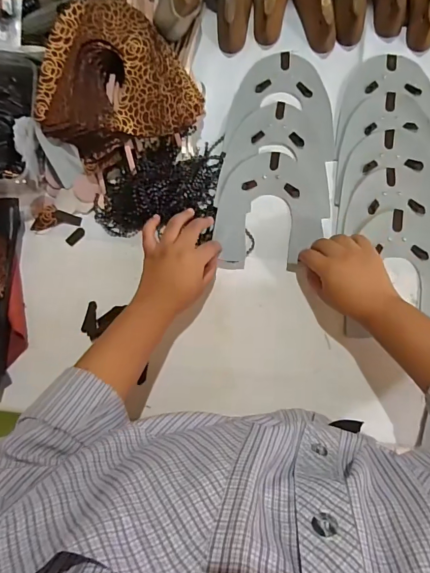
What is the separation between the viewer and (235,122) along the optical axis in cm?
53.6

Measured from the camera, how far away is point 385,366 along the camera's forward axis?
0.475m

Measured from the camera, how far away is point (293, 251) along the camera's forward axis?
50.7cm

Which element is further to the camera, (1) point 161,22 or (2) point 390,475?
(1) point 161,22

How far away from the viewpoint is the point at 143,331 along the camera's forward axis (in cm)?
42.0

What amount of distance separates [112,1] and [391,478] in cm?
58.2

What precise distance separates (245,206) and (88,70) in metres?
0.255

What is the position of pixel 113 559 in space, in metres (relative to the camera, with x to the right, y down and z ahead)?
(-0.041, 0.112, 0.161)

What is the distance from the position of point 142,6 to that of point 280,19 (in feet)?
0.647

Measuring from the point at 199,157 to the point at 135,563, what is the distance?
0.470m

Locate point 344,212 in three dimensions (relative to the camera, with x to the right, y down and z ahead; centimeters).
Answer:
(17.4, -9.9, 50.9)

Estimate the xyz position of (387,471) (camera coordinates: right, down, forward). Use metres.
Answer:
(0.103, 0.109, 0.226)

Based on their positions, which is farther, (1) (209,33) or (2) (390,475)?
(1) (209,33)

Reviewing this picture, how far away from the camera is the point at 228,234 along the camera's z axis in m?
0.510

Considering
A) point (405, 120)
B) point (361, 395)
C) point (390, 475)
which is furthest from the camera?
point (405, 120)

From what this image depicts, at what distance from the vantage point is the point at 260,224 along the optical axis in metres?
0.515

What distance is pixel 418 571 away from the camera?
0.164 m

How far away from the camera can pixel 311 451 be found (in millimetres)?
274

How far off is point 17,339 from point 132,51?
386 mm

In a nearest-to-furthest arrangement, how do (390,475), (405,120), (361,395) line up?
(390,475), (361,395), (405,120)

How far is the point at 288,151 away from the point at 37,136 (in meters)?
0.325

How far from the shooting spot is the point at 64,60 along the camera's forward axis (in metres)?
0.480

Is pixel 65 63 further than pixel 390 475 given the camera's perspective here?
Yes
